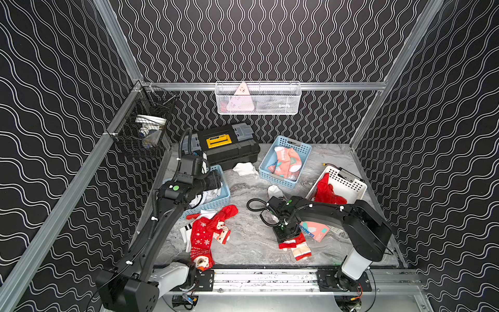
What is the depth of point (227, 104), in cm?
90.0
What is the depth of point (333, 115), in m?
1.11
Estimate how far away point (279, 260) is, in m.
0.81
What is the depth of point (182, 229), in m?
0.88
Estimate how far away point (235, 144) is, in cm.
98.8
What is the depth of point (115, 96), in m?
0.78
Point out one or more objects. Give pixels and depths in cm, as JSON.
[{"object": "pink triangle card", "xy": [241, 101], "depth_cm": 88.2}]
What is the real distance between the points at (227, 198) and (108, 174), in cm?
48.3
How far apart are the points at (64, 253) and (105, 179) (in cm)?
26.7
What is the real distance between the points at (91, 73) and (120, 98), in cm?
16.4
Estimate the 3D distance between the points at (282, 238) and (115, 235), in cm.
67.4
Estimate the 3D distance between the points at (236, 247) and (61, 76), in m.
0.83
